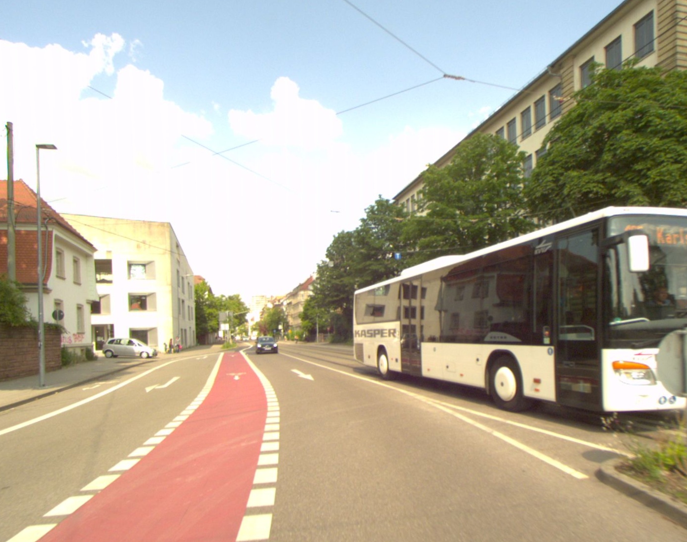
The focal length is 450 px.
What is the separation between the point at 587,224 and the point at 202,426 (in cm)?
744

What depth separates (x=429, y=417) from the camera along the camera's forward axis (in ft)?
26.8

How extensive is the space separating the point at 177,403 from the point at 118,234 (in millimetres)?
40389

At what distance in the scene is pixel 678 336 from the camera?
18.7 feet

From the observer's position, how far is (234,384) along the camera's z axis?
15.5 meters

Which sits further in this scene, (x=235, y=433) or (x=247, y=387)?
(x=247, y=387)

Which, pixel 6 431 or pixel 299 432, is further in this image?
pixel 6 431

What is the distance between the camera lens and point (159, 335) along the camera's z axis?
4651 cm

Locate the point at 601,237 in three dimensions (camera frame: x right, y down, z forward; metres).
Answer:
(3.40, -0.41, 5.98)

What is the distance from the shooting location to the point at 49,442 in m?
7.83

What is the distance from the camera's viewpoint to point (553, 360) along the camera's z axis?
6595 mm

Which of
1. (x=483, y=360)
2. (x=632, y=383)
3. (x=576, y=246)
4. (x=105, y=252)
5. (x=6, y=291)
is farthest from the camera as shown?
(x=105, y=252)

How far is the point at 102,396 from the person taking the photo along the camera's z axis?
1403 cm

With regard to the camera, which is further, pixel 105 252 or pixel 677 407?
pixel 105 252

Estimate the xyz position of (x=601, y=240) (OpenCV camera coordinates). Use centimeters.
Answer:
(342, -37, 600)

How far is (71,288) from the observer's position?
28779 mm

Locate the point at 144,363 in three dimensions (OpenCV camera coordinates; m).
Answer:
(-13.33, 6.33, 29.81)

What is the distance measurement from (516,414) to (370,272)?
3643 centimetres

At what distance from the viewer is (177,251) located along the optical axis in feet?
174

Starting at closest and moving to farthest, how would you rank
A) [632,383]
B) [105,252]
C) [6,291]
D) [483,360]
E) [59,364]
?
[632,383] → [483,360] → [6,291] → [59,364] → [105,252]

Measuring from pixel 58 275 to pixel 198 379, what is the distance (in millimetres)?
15233

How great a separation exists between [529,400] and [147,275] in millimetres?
46679

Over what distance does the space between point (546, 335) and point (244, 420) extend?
19.8 ft
